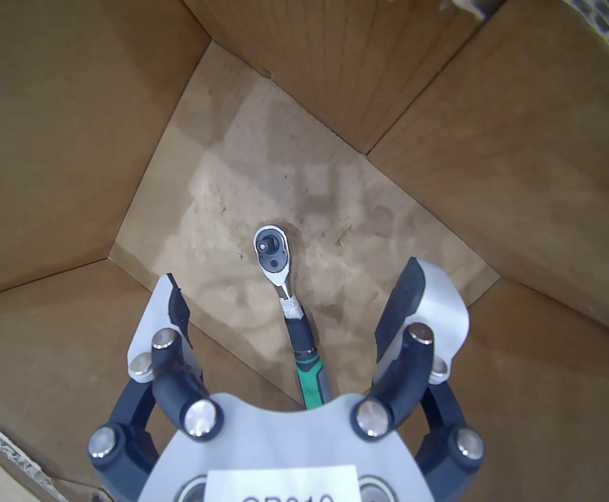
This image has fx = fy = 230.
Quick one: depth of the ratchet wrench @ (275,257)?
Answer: About 17.7 centimetres from the camera.
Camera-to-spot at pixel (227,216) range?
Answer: Around 19.4 centimetres.
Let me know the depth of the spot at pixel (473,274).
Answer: 18.0 centimetres, roughly.
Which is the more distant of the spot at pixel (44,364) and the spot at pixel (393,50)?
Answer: The spot at pixel (44,364) is the more distant one.
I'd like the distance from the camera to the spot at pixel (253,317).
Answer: Estimated at 21.7 centimetres.
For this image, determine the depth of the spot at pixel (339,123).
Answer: Depth: 13.9 centimetres.
